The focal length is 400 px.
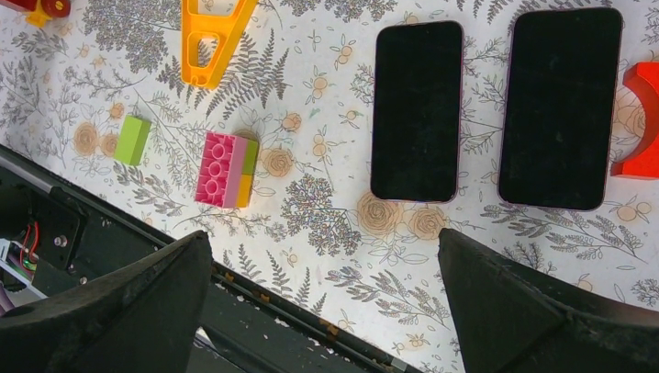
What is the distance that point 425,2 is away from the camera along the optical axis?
0.336 m

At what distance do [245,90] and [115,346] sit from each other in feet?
1.104

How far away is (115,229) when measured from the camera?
43.8 centimetres

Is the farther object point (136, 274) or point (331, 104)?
point (331, 104)

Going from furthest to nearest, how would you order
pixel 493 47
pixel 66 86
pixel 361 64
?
pixel 66 86, pixel 361 64, pixel 493 47

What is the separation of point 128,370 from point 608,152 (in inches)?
12.46

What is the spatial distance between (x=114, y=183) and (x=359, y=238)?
0.949ft

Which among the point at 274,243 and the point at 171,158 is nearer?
the point at 274,243

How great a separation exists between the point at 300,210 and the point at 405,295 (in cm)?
11.8

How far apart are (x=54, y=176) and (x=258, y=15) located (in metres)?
0.322

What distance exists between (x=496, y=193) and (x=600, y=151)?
0.248 feet

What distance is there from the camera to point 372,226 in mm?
343

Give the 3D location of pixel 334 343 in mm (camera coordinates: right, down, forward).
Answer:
(4, 142, 358)

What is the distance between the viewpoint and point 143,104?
434 mm

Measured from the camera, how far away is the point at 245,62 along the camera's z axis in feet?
1.286

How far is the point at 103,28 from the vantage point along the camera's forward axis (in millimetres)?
459

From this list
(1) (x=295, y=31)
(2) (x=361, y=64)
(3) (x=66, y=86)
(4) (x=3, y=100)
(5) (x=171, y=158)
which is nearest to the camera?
(2) (x=361, y=64)

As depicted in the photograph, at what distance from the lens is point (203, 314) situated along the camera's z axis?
395 millimetres

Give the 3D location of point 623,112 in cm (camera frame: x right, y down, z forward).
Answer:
(21.2, -5.3, 28.4)

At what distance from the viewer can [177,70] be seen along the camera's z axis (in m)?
0.420

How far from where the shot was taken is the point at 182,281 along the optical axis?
11.8 cm

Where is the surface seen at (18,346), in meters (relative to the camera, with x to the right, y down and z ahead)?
(-0.045, 0.023, 0.056)

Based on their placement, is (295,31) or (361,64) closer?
(361,64)
